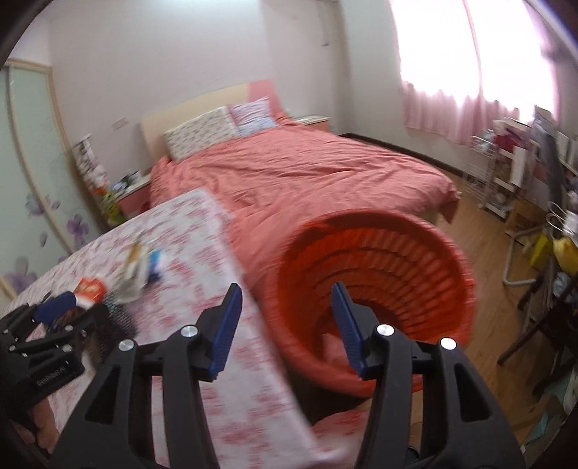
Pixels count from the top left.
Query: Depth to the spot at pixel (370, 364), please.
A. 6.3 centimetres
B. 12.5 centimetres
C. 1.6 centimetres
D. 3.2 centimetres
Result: A
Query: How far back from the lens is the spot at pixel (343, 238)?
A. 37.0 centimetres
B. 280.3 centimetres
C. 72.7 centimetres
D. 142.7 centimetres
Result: A
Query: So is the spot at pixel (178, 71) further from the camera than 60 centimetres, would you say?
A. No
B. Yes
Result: B
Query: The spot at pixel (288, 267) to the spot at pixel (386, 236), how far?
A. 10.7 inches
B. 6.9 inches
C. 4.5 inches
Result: B
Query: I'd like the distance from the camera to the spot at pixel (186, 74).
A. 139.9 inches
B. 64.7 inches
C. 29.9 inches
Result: B
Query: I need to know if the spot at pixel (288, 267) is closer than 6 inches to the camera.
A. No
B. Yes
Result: A
